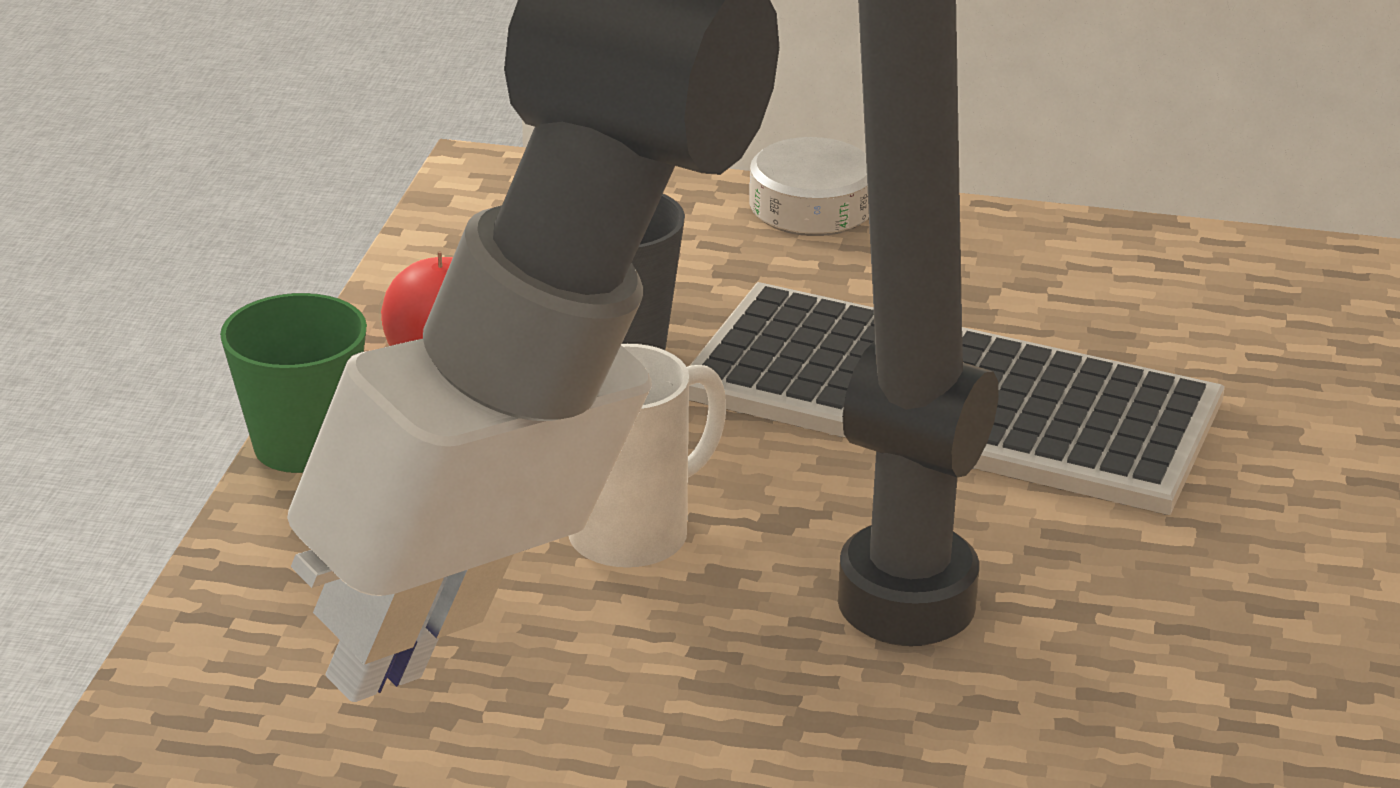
the cup at (289, 391) / the can at (810, 186) distance: 0.42 m
farther target (the can at (810, 186), the cup at (289, 391)): the can
the spot at pixel (1008, 169)-the keyboard at (1039, 412) closer to camera: the keyboard at (1039, 412)
the spot at pixel (834, 362) distance from lens: 1.49 m
camera depth of the spot at pixel (179, 455): 2.76 m
